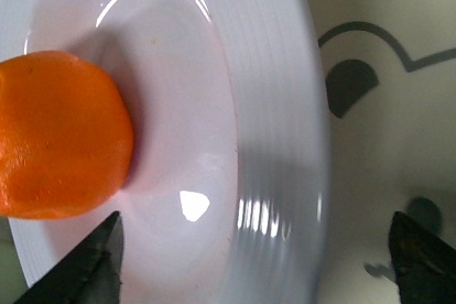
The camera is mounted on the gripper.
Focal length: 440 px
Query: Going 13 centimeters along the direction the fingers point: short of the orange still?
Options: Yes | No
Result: No
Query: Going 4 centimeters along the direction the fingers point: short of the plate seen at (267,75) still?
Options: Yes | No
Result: No
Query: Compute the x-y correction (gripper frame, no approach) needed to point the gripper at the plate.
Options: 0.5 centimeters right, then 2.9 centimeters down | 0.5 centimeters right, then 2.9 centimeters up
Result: 0.5 centimeters right, then 2.9 centimeters up
